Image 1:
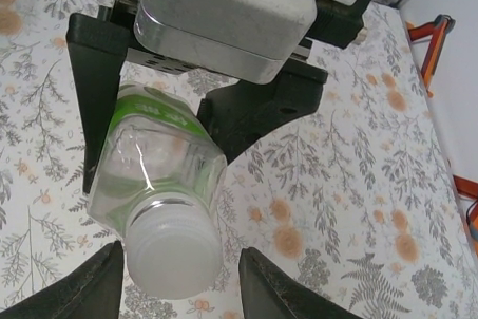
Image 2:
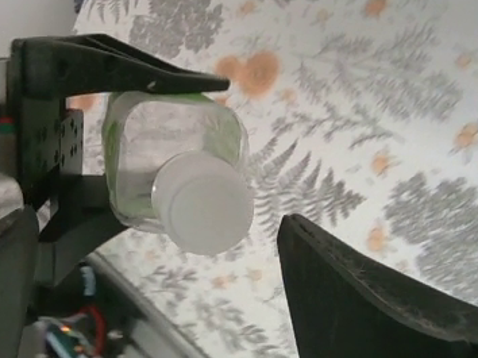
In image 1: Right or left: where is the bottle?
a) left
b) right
a) left
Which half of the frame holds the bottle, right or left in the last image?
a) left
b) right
a) left
